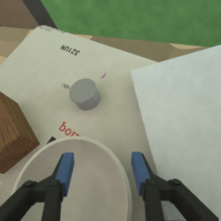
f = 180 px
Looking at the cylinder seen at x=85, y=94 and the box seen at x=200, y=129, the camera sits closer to the box.
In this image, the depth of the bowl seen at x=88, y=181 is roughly sixteen centimetres.
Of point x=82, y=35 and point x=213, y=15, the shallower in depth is point x=82, y=35.
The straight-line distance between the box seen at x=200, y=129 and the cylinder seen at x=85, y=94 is eleven centimetres.
